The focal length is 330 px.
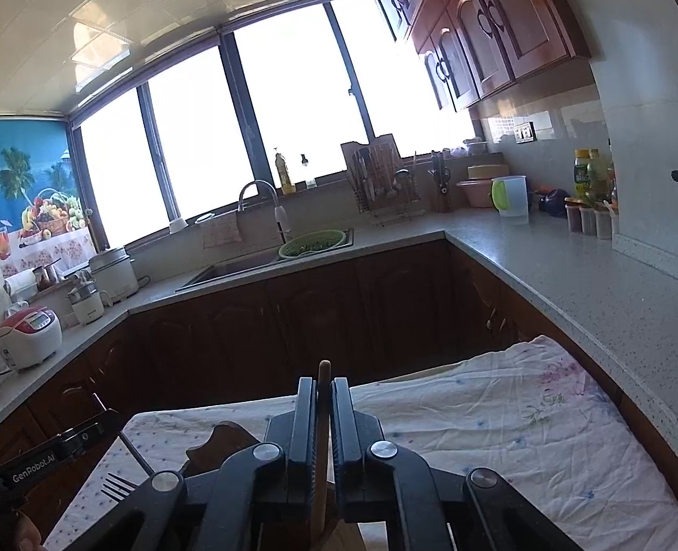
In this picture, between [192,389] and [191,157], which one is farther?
[191,157]

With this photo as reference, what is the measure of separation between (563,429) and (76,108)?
2.964 m

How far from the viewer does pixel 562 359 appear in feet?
1.293

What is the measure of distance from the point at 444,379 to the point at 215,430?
1.138 ft

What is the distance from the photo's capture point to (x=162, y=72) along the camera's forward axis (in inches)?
65.22

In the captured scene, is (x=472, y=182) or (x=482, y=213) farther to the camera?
(x=472, y=182)

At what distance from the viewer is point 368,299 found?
1.242 metres

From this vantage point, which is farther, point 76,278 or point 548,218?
point 76,278

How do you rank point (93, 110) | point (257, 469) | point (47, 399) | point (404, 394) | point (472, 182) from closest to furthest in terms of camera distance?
point (257, 469) → point (404, 394) → point (47, 399) → point (472, 182) → point (93, 110)

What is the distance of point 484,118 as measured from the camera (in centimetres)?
162.4

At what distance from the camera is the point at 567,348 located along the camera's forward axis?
0.418 m

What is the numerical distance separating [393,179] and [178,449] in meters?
1.340

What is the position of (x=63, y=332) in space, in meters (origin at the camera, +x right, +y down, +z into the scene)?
(-1.390, 0.259, 1.208)

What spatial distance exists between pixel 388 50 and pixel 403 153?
663 millimetres

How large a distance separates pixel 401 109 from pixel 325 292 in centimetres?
120.1

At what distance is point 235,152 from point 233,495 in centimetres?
202.3

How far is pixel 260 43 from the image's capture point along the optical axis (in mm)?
1614

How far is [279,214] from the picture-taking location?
1573 millimetres

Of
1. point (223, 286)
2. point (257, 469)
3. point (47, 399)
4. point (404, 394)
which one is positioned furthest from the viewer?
point (223, 286)

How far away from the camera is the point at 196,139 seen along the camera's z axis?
1.800m

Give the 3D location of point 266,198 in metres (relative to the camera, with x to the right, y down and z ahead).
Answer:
(-0.387, -0.422, 1.715)

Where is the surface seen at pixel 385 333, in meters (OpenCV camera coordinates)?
(0.183, 0.227, 1.277)

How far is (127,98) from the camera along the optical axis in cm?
168.7
